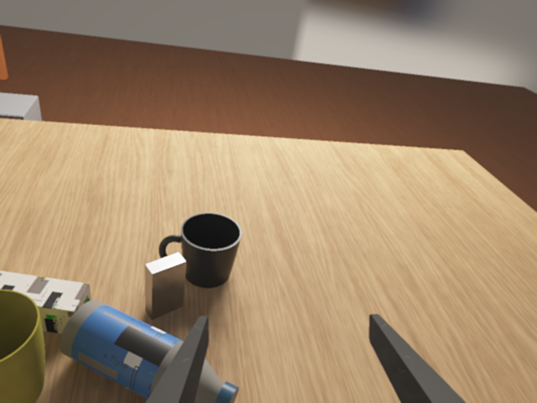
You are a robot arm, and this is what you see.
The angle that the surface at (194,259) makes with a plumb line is 5 degrees.
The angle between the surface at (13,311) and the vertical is 2 degrees.
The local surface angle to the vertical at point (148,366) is 51 degrees.
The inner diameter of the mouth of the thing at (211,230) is 76 mm.
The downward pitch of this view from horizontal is 33 degrees.
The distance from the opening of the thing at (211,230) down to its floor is 69 mm.
